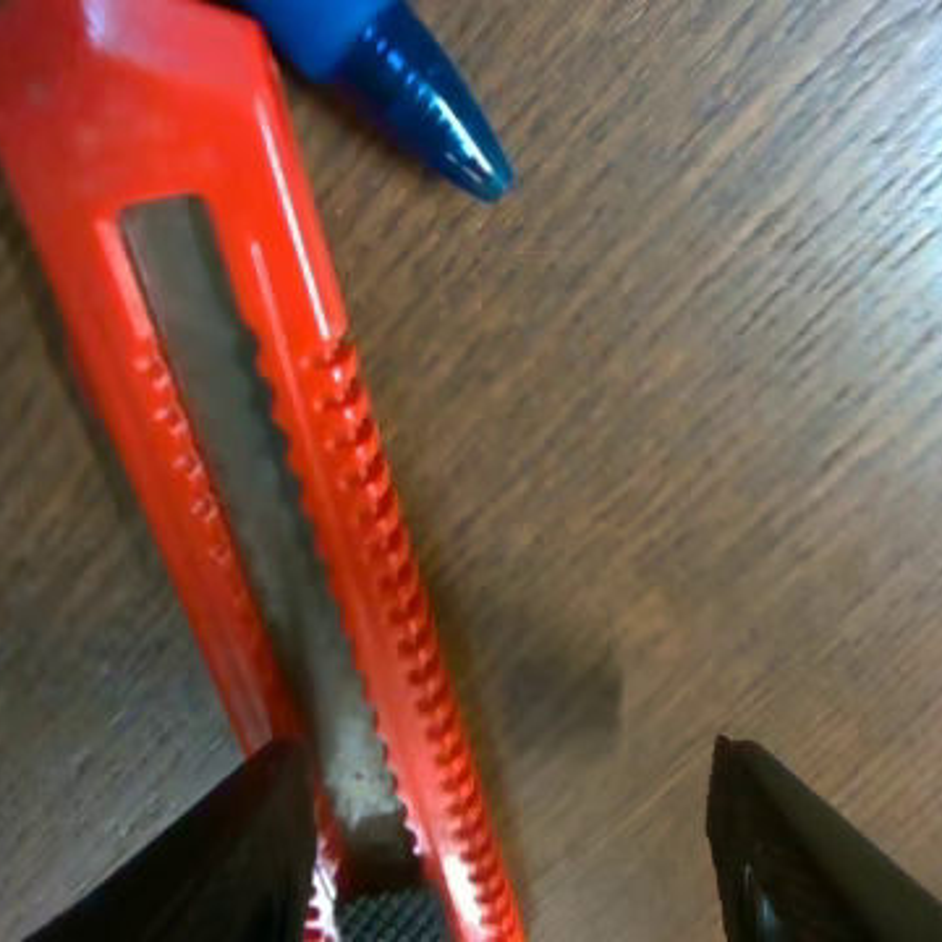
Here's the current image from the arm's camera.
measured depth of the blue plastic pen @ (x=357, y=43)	2.7 inches
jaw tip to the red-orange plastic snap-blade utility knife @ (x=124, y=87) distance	3.0 inches
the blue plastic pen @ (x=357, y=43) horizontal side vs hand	left
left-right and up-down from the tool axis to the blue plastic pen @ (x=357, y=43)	left by 0.5 inches and up by 2.9 inches
